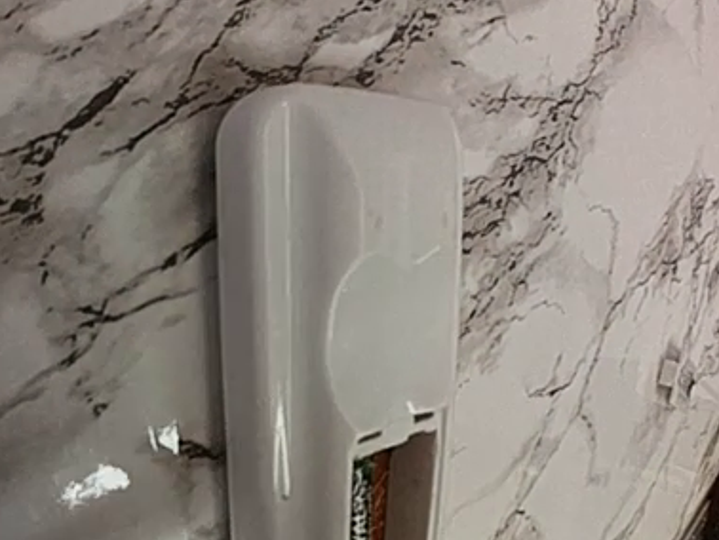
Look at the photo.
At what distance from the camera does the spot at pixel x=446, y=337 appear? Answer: About 11.4 cm
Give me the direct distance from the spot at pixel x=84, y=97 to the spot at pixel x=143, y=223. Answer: About 2.1 cm
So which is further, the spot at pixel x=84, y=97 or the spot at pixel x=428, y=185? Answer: The spot at pixel x=428, y=185
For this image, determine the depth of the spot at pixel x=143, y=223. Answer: About 9.4 cm
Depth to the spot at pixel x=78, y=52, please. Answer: About 8.4 cm
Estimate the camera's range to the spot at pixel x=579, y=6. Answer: About 17.8 cm
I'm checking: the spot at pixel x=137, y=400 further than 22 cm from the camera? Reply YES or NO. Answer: NO
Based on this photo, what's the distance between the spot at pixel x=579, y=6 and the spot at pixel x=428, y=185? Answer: About 11.1 cm
